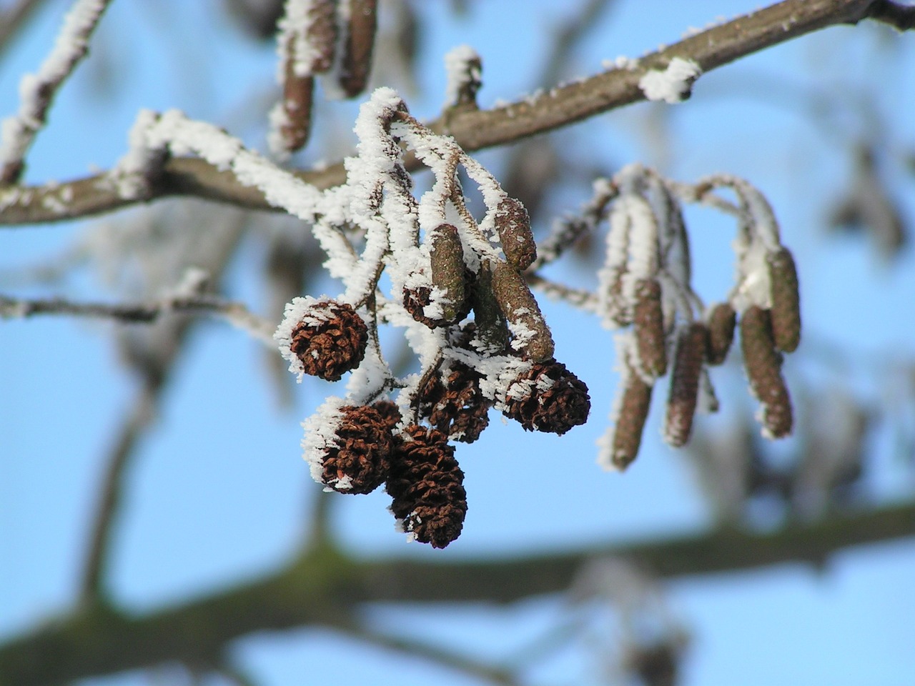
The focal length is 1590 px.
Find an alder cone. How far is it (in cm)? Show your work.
Pixel: (427, 486)
Opposite edges: (414, 424), (439, 547)
Span in the image = sqrt((439 - 414)**2 + (547 - 424)**2) = 126 px
Physical span ~ 1.8 cm
Depth = focal length * physical span / span in the image = 1590 * 1.8 / 126 = 22.7 cm
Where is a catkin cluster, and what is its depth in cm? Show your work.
Pixel: (439, 325)
Opposite edges: (392, 94), (432, 544)
Span in the image = sqrt((432 - 392)**2 + (544 - 94)**2) = 452 px
Physical span ~ 6.6 cm
Depth = focal length * physical span / span in the image = 1590 * 6.6 / 452 = 23.2 cm
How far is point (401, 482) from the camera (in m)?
0.234
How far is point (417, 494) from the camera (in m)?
0.233
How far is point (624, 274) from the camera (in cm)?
29.8
